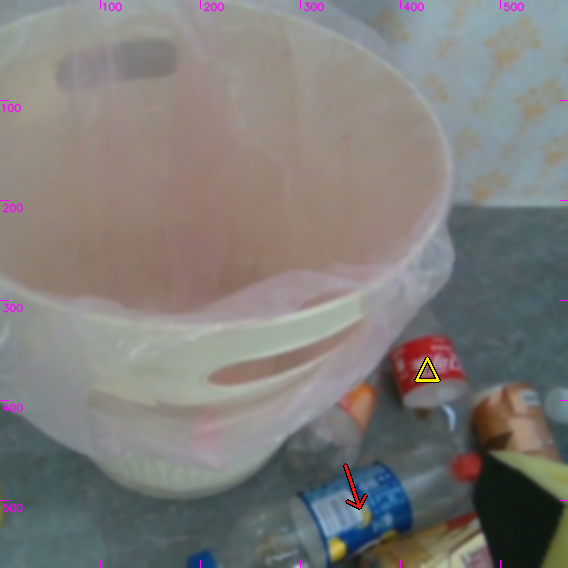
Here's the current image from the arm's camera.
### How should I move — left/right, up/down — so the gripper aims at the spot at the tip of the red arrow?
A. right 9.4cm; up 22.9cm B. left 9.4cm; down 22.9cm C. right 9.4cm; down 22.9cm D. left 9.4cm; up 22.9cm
C

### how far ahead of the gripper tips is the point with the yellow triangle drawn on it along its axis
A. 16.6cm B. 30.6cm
B

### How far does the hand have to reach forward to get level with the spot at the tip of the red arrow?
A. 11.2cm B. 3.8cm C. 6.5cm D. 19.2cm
D

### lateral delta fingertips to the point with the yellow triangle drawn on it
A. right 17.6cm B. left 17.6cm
A

